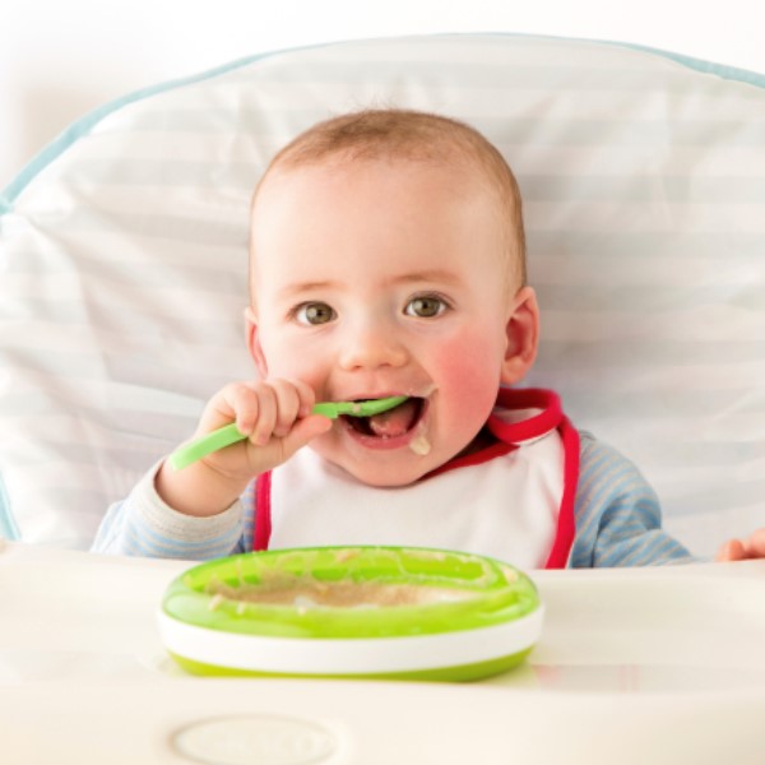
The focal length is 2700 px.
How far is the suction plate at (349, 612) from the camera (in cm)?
87.7
